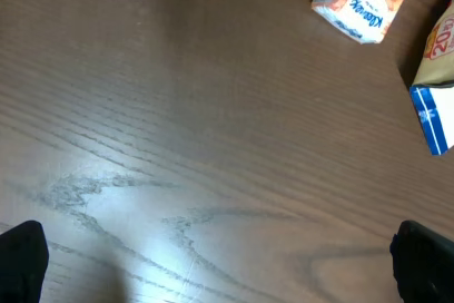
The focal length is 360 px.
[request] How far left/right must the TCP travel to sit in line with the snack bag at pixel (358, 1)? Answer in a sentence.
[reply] The sideways correction needed to align the end effector with the snack bag at pixel (358, 1) is 3.9 in right.
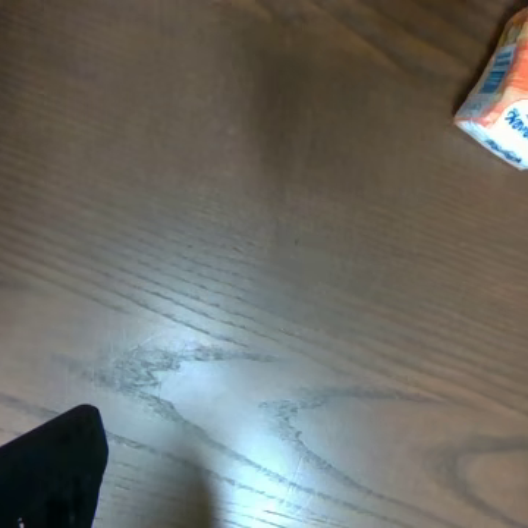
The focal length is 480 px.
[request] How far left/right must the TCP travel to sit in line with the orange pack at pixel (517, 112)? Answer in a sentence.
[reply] The sideways correction needed to align the end effector with the orange pack at pixel (517, 112) is 3.9 in right.
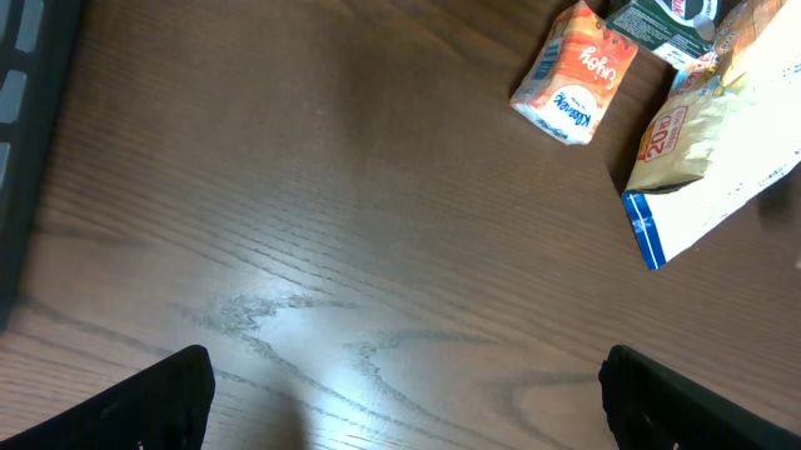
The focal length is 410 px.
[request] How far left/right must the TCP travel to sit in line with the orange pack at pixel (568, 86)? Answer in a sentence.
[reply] The sideways correction needed to align the end effector with the orange pack at pixel (568, 86) is 4.0 in right.
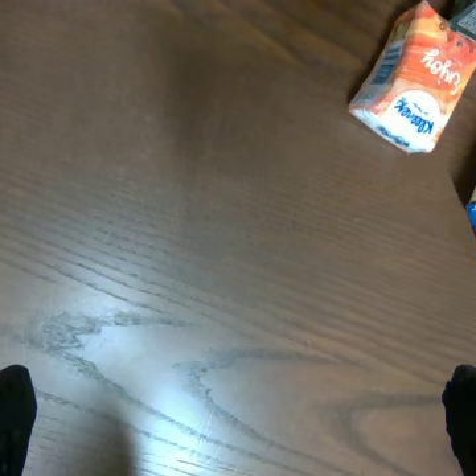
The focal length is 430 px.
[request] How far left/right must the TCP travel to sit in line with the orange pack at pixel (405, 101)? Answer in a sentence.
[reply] The sideways correction needed to align the end effector with the orange pack at pixel (405, 101) is 3.9 in right.
